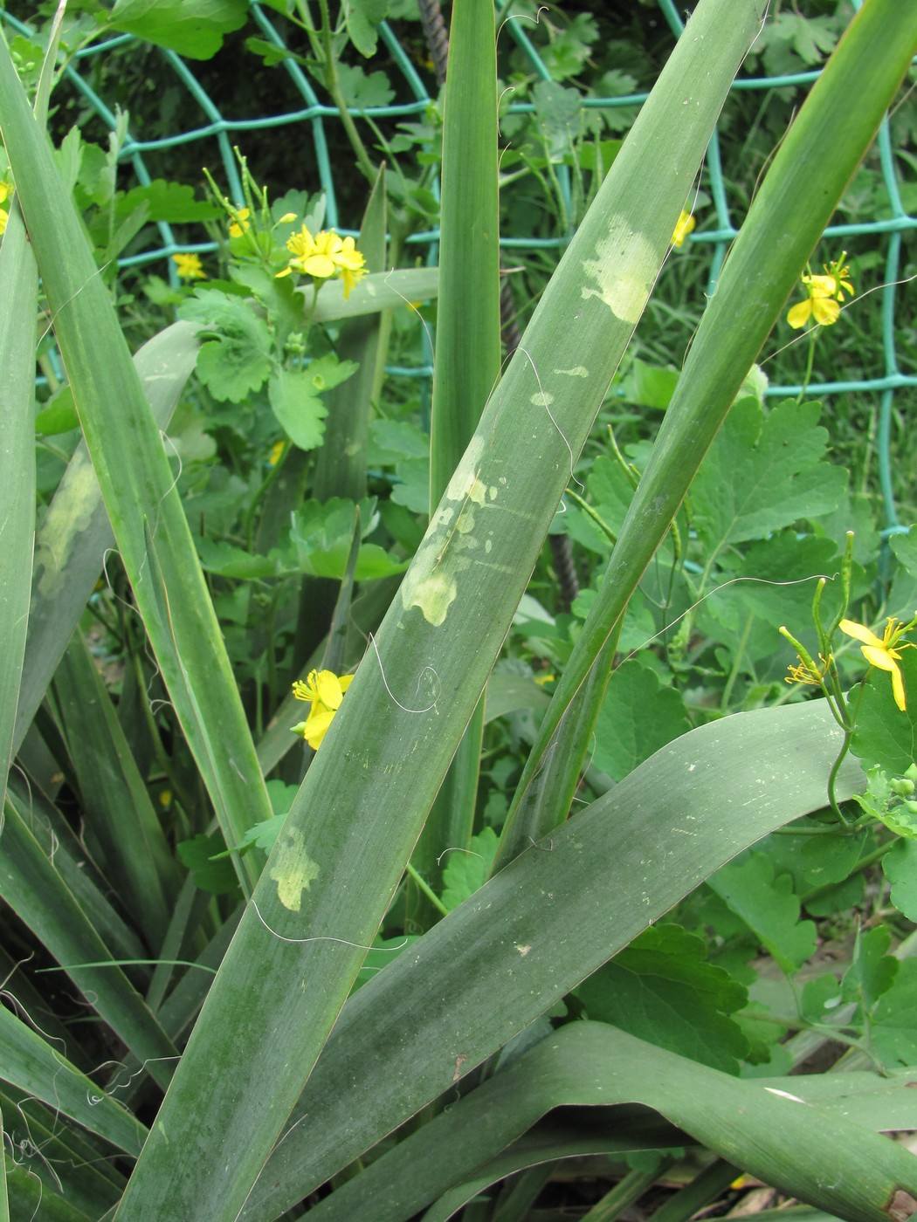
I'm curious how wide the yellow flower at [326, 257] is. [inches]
0.8 in
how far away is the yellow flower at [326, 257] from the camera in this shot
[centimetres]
47.4 cm
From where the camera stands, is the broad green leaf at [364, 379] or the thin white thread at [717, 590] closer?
The thin white thread
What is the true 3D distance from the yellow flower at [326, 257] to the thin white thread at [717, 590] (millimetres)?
195 mm
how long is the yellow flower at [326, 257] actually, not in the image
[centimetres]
3.1 cm
